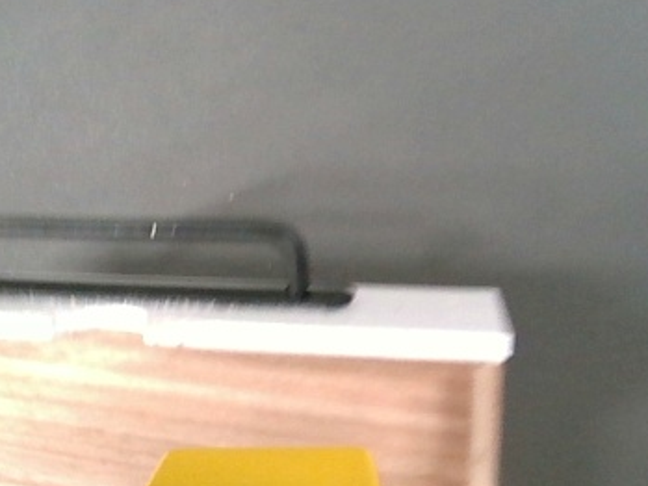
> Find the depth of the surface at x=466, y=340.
26.9 centimeters.
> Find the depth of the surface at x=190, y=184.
45.5 centimeters.
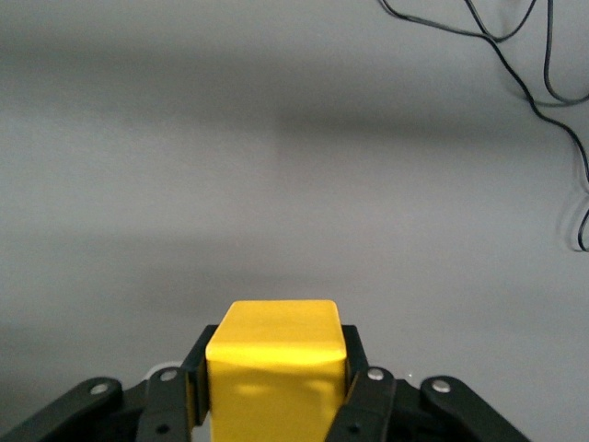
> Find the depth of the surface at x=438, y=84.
43.6 centimeters.
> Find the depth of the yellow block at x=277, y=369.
12.0 centimeters.
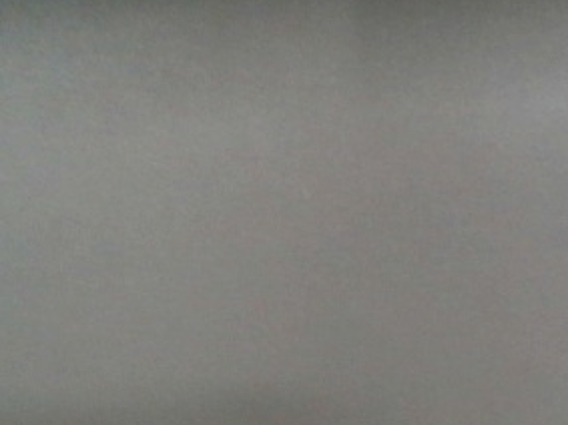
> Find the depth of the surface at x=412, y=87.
55.0 centimeters.
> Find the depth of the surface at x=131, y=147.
59.2 centimeters.
